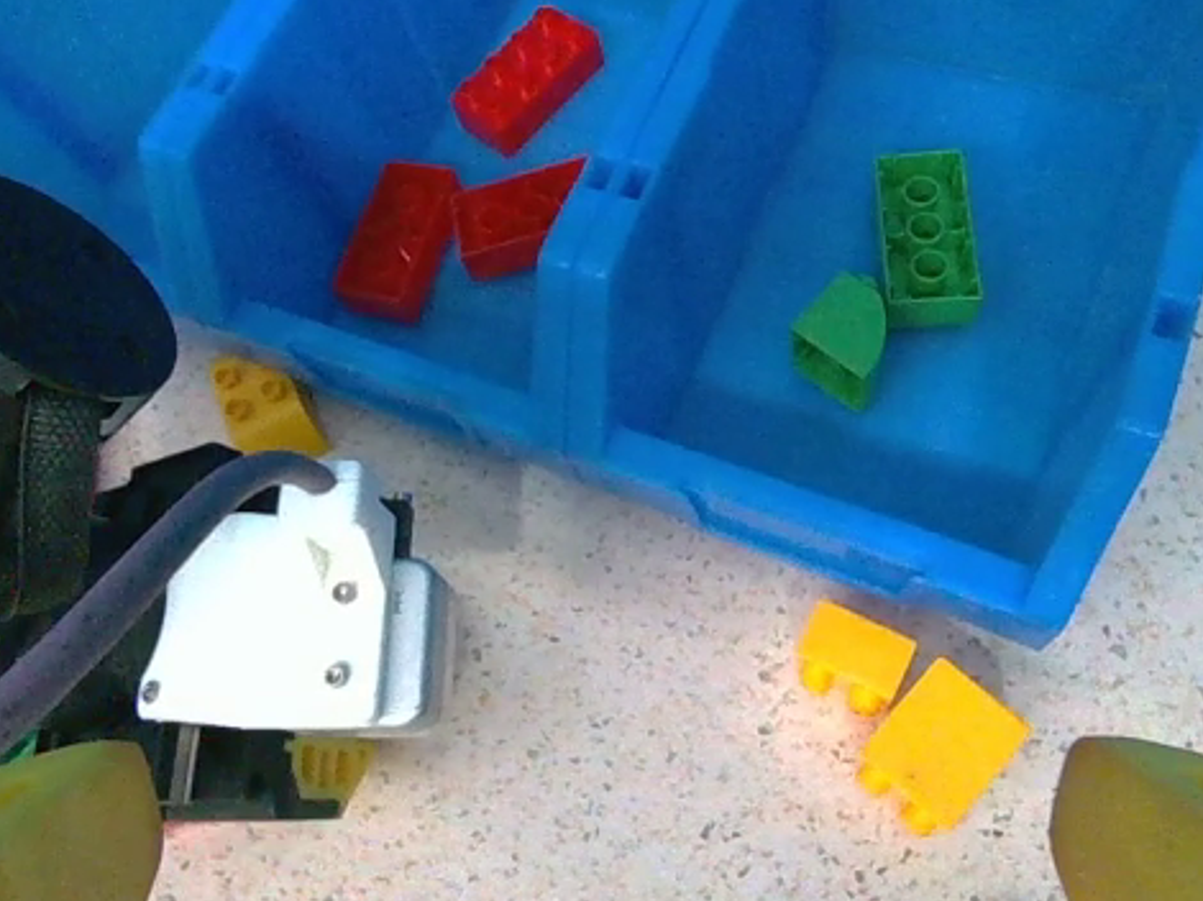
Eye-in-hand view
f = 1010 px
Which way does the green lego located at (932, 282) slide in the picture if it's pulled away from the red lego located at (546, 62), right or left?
right
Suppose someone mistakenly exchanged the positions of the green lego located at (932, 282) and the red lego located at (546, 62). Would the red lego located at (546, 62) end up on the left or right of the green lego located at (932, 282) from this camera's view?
right
